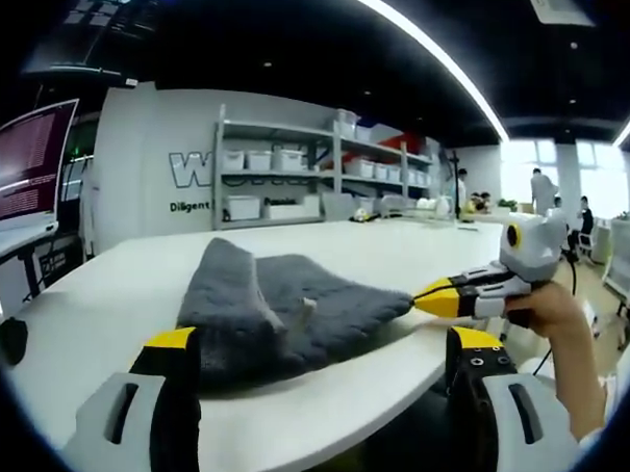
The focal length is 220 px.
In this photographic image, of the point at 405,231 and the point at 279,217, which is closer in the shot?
the point at 405,231

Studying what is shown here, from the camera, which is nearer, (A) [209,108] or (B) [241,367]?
(B) [241,367]

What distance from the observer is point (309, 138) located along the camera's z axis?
2.939 m

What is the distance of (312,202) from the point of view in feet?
9.515

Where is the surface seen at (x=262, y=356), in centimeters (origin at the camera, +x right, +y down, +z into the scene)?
(-3.9, 8.9, 14.4)

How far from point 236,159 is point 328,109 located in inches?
81.89

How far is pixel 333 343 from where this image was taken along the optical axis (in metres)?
0.178

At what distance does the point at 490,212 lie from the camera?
279.3cm

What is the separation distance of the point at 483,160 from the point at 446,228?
5305 mm

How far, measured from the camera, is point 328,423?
10.1 centimetres

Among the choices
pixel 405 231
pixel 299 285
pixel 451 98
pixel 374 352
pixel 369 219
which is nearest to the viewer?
pixel 374 352

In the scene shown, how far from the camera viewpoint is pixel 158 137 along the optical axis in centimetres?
209.0

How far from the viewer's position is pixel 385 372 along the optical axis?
5.73 inches

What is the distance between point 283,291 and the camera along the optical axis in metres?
0.295

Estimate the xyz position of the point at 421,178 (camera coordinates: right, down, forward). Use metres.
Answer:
(1.944, -1.064, 3.623)

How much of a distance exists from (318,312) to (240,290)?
97mm

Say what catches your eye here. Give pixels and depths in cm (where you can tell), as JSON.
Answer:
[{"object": "monitor", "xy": [26, 163]}, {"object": "dark grey folded towel", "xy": [286, 309], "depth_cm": 24.0}, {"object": "white table", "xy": [109, 288]}]

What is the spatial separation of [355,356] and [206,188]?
2881mm
